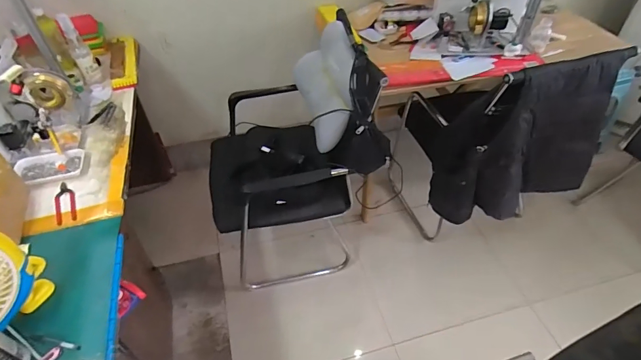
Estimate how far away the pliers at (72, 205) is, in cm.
101.3
